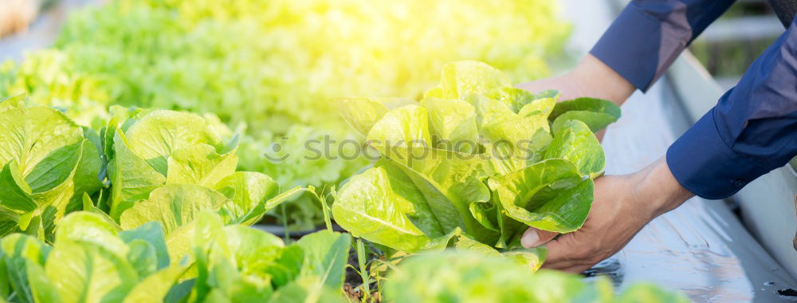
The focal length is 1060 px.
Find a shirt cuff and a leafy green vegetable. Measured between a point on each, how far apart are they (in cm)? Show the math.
Shirt cuff: at (710, 162), depth ≈ 104.0 cm
Leafy green vegetable: at (473, 167), depth ≈ 98.2 cm
Offset in the image plane ≈ 23.6 cm
Depth offset = 104.0 − 98.2 = 5.8 cm
Distance = √(offset in the image plane² + depth offset²) = √(23.6² + 5.8²) = 24.3 cm
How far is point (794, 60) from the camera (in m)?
0.99
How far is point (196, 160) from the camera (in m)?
0.94
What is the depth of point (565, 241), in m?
1.03
